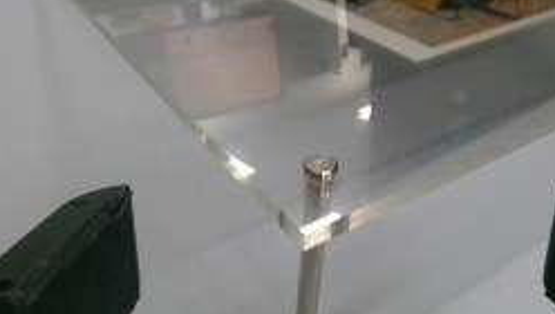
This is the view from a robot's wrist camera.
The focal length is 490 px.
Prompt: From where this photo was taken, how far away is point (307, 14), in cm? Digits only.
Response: 20.2

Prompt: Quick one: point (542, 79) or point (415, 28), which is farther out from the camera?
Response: point (415, 28)

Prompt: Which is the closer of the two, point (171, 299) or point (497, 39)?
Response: point (171, 299)

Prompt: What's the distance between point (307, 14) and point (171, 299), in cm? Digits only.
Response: 12.3

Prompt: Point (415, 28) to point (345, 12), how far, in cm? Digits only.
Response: 3.0

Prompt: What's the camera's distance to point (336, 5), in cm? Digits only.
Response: 20.9

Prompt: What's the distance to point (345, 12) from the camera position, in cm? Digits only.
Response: 20.3

